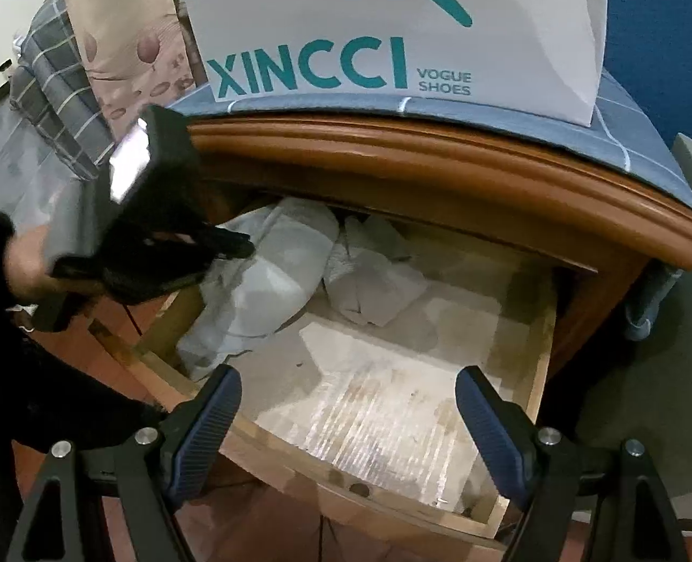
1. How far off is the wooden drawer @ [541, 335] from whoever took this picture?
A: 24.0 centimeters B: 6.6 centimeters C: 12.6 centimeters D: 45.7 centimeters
A
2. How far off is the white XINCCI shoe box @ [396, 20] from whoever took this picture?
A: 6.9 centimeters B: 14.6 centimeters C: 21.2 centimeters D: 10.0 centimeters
B
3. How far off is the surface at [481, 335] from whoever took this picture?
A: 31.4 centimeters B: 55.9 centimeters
A
